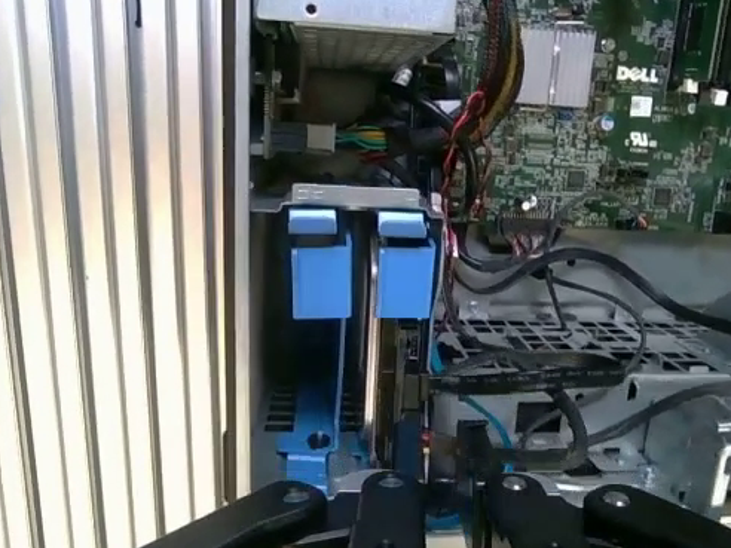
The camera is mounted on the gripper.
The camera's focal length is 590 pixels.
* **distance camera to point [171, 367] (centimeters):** 37.5
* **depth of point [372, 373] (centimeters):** 22.6
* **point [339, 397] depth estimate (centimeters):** 25.9
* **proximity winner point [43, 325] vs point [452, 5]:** point [452, 5]
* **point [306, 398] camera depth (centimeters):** 30.4
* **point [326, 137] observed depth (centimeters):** 24.9
